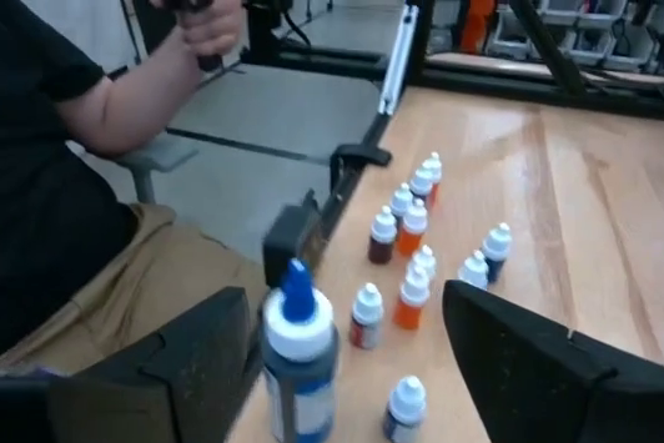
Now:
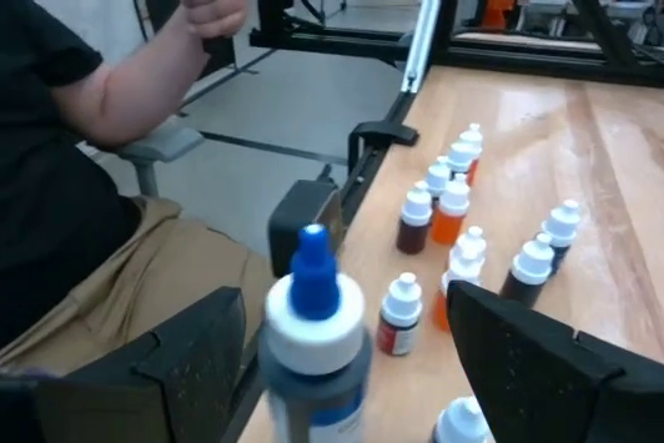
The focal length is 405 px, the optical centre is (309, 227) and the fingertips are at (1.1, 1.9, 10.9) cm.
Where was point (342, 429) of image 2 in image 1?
[318, 400]
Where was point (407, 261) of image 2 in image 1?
[375, 271]
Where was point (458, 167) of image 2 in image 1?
[421, 191]
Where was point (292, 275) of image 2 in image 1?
[285, 294]
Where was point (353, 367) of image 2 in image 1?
[326, 356]
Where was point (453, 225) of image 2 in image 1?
[414, 241]
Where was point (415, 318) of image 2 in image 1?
[377, 320]
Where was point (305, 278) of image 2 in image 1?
[293, 297]
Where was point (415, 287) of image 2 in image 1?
[377, 295]
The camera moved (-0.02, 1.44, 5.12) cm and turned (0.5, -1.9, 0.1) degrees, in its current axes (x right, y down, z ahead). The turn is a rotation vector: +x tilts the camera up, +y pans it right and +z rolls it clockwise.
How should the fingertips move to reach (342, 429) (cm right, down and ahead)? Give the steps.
In image 1: (318, 400)
Lens distortion: small
With the camera's turn undone = (318, 400) rotated by (-0.5, 1.9, -0.1) degrees = (332, 404)
Disparity in y = 404 - 429 = -25 px
Pixels from centre = 404 - 227 = 177 px
Depth = (focal length * move down - pixels from centre * move ahead) / disparity = (405 * 1.44 - 177 * 5.12) / (-25) = (583.2 - 906.24) / (-25) = -323.04 / (-25) = 12.9 cm
Right of the camera = (x - centre x) * depth / focal length = (342 - 309) * 12.9 / 405 = 1.1 cm
Down from the camera = (y - centre y) * depth / focal length = (429 - 227) * 12.9 / 405 = 6.4 cm
From the fingertips = (right, down, depth) - fingertips = (1.1, 6.4, 12.9) - (1.1, 1.9, 10.9) = (0.0, 4.5, 2.0) cm
Between the fingers? no
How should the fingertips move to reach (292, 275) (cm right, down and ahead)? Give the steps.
In image 1: (285, 294)
Lens distortion: small
With the camera's turn undone = (285, 294) rotated by (-0.5, 1.9, -0.1) degrees = (299, 298)
Disparity in y = 298 - 275 = 23 px
Pixels from centre = 298 - 227 = 71 px
Depth = (focal length * move down - pixels from centre * move ahead) / disparity = (405 * 1.44 - 71 * 5.12) / 23 = (583.2 - 363.52) / 23 = 219.68 / 23 = 9.6 cm
Right of the camera = (x - centre x) * depth / focal length = (292 - 309) * 9.6 / 405 = -0.4 cm
Down from the camera = (y - centre y) * depth / focal length = (275 - 227) * 9.6 / 405 = 1.1 cm
From the fingertips = (right, down, depth) - fingertips = (-0.4, 1.1, 9.6) - (1.1, 1.9, 10.9) = (-1.5, -0.8, -1.3) cm
Between the fingers? maybe
